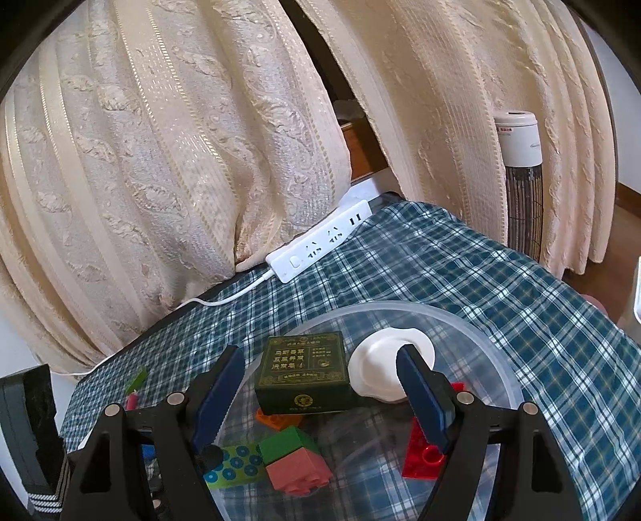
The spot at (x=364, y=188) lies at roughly 46.9 centimetres from the camera.
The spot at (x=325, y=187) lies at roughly 32.2 centimetres from the camera.
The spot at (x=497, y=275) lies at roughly 19.9 centimetres from the camera.
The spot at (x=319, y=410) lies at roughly 15.8 centimetres from the camera.
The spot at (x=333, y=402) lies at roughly 15.5 centimetres from the camera.
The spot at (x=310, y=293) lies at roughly 32.2 centimetres from the camera.
